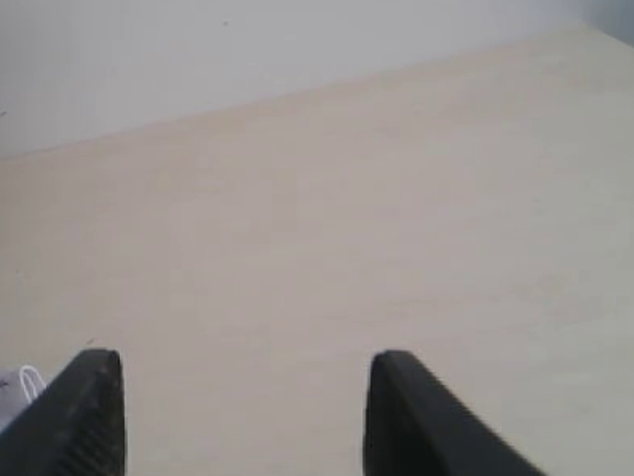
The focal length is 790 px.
Who's farther from the camera here, point (213, 47) or point (107, 218)? Reply in plain English.
Looks like point (213, 47).

Now find how far point (107, 218) is from point (213, 47). Measure in centimetres. Reply in plain English.
~19.0 centimeters

Could you estimate how far point (422, 337) is from the camera? Measure in centimetres. Reply in plain English.
Close to 42.2 centimeters.

Quick one: depth of point (91, 39)? Measure in centimetres. Reply in plain English.
It's about 64.4 centimeters away.

For this photo, is point (554, 227) or point (181, 130) closer to the camera? Reply in plain English.
Should be point (554, 227).

Distance of point (309, 131) from the lens? Measure in centimetres. Reply in plain English.
Approximately 64.4 centimeters.

